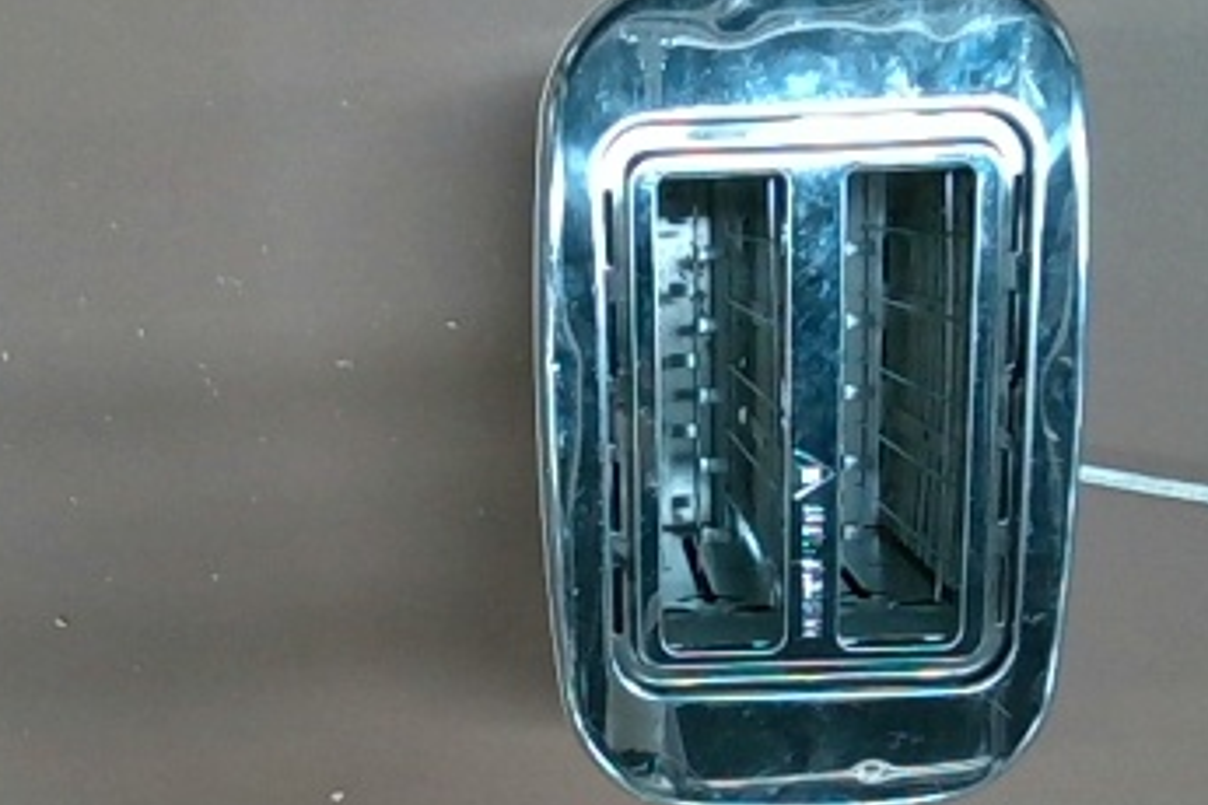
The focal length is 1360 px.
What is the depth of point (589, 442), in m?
0.392
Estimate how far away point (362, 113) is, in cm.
54.8
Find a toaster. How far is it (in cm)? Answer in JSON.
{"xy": [821, 435], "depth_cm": 39.1}
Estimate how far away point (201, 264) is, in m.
0.563
